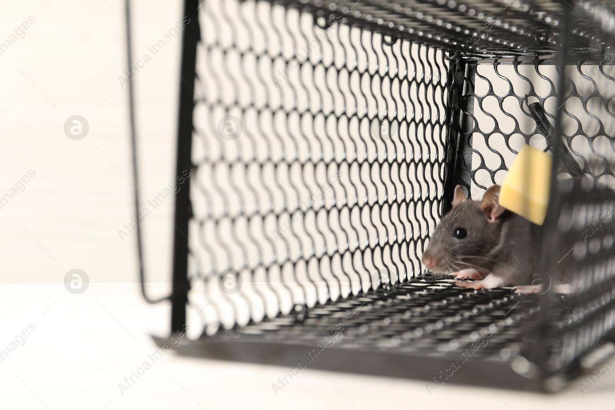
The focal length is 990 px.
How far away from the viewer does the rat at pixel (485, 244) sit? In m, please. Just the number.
0.469
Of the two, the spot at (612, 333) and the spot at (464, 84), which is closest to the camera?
spot at (612, 333)
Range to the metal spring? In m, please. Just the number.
0.471
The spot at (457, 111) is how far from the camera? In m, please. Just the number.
0.503
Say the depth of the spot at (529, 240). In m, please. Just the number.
0.452
